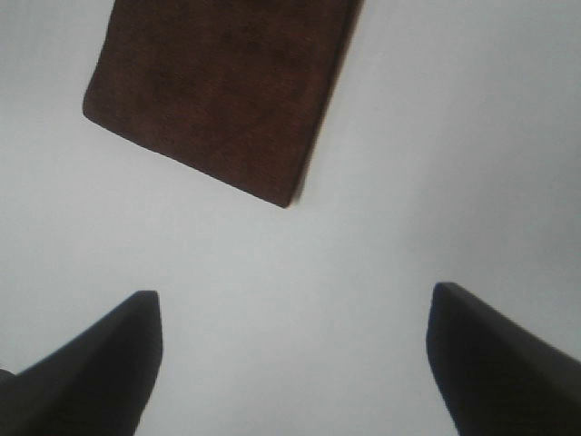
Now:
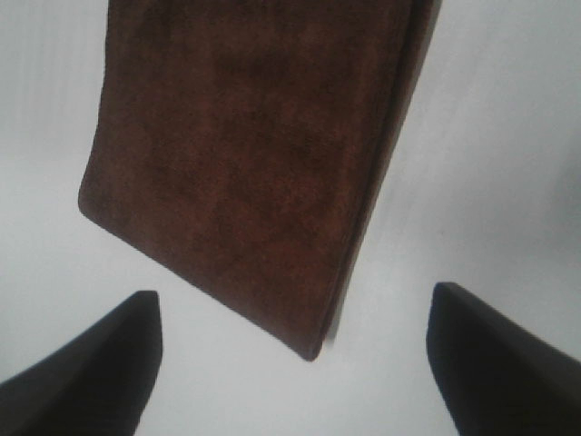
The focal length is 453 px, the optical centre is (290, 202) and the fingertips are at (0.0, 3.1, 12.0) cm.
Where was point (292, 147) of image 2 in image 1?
[275, 51]
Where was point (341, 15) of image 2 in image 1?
out of view
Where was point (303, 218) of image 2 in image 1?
[282, 104]
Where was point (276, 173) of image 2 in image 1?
[262, 72]
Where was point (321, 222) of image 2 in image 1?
[296, 105]
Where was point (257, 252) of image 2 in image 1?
[244, 132]
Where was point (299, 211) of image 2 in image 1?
[278, 99]
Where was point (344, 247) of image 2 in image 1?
[312, 120]
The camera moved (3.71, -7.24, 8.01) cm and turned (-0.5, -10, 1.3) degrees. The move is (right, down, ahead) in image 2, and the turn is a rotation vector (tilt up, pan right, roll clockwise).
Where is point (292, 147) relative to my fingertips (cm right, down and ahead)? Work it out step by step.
In image 1: (275, 51)
Lens distortion: small
Without the rotation = (275, 51) rotated by (0.5, 10, -1.3) degrees = (351, 45)
Disparity in y = 45 - 147 = -102 px
Pixels from centre = 45 - 202 = -157 px
Depth = (focal length * move down - pixels from centre * move ahead) / disparity = (453 * (-7.24) - (-157) * 8.01) / (-102) = (-3279.72 - (-1257.57)) / (-102) = -2022.15 / (-102) = 19.8 cm
Right of the camera = (x - centre x) * depth / focal length = (292 - 290) * 19.8 / 453 = 0.1 cm
Down from the camera = (y - centre y) * depth / focal length = (147 - 202) * 19.8 / 453 = -2.4 cm
From the fingertips = (right, down, depth) - fingertips = (0.1, -2.4, 19.8) - (0.0, 3.1, 12.0) = (0.1, -5.5, 7.8) cm
Between the fingers? no
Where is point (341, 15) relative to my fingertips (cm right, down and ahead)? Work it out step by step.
In image 1: out of view, so can't triangulate
Depth: about 18.1 cm
Right of the camera = (x - centre x) * depth / focal length = (341 - 290) * 18.1 / 453 = 2.0 cm
Down from the camera = (y - centre y) * depth / focal length = (15 - 202) * 18.1 / 453 = -7.5 cm
From the fingertips = (right, down, depth) - fingertips = (2.0, -7.5, 18.1) - (0.0, 3.1, 12.0) = (2.0, -10.6, 6.1) cm
Between the fingers? no
